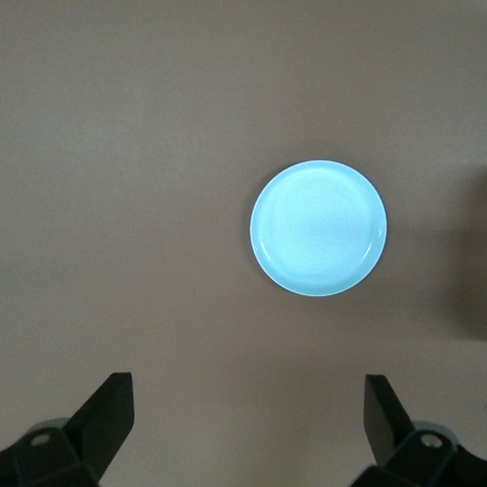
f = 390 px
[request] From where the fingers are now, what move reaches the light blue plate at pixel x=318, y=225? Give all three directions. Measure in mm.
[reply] 72mm right, then 59mm up, then 389mm forward
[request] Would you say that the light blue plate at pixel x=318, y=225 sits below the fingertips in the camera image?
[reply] no
